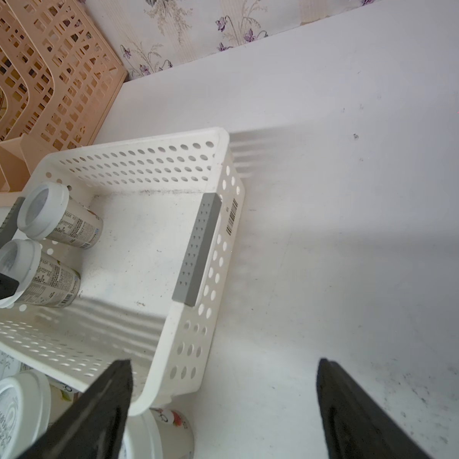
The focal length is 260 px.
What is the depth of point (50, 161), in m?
0.36
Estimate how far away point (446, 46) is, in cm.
26.9
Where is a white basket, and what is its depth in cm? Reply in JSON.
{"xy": [123, 321], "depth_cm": 28.5}
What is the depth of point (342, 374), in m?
0.08
